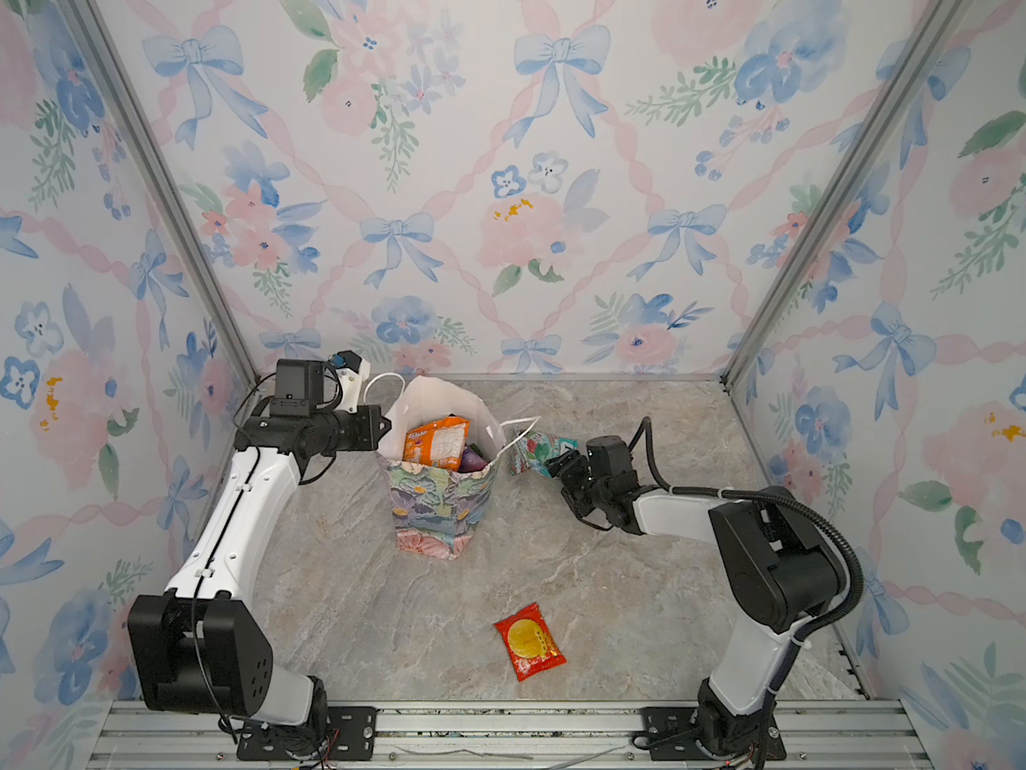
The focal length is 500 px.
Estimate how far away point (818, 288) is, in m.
0.975
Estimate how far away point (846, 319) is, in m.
0.904
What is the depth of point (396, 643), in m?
0.841
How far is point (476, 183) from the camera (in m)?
0.919
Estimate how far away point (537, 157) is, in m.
0.885
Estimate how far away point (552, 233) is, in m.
0.989
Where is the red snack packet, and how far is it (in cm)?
(531, 647), 82.5 cm
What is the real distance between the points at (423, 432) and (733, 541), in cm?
52.8
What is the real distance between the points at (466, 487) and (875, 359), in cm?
71.9
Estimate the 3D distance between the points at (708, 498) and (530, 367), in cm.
70.6
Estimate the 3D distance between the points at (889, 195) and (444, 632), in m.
1.029
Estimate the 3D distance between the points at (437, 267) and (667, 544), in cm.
71.7
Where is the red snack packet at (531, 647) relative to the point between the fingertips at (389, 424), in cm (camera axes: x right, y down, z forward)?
23.4, 36.8, 0.0
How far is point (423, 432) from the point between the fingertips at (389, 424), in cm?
9.3
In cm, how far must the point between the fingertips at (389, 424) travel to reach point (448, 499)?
15.8
